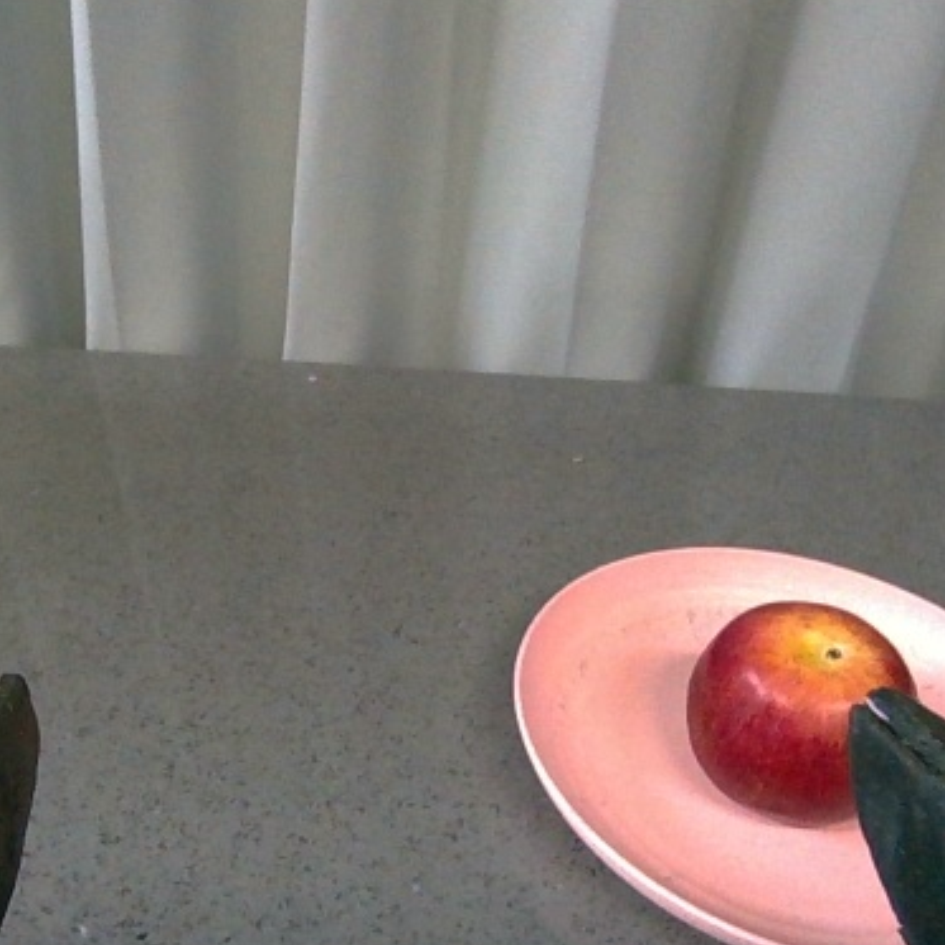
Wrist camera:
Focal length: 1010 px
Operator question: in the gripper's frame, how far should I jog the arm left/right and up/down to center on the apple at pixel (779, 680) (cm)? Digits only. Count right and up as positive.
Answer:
+14.7, -16.2
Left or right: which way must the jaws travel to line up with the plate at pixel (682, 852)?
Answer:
right
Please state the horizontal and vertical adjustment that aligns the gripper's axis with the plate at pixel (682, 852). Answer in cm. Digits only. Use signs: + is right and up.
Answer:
+11.8, -22.7
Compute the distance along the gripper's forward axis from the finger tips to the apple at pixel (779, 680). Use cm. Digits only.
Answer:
20.0
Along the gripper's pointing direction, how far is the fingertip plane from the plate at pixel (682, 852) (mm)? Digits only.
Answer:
180
